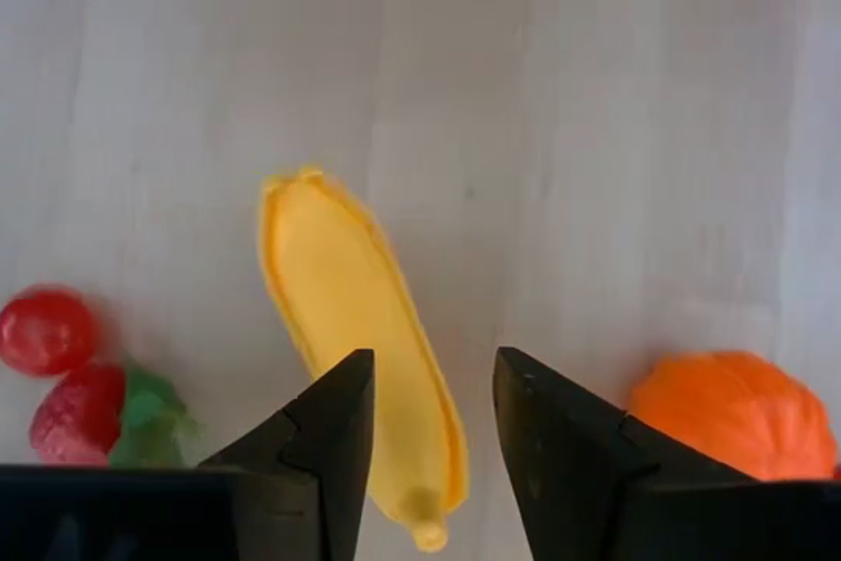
What's the left-right and up-down distance between where the gripper is pointing and the strawberry at <77, 418> (metres)? Answer in JSON. Use signs: + is right and down.
Answer:
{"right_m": -0.083, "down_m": 0.017}
What's the left-right and up-down distance between where the gripper is pointing and the yellow toy banana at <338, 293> (metres)? Answer in JSON. Use signs: + is right and down.
Answer:
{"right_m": -0.019, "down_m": -0.013}
How far should the end effector advance along its axis to be level with the yellow toy banana (metres)? Answer in JSON.
Answer:
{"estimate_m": 0.015}
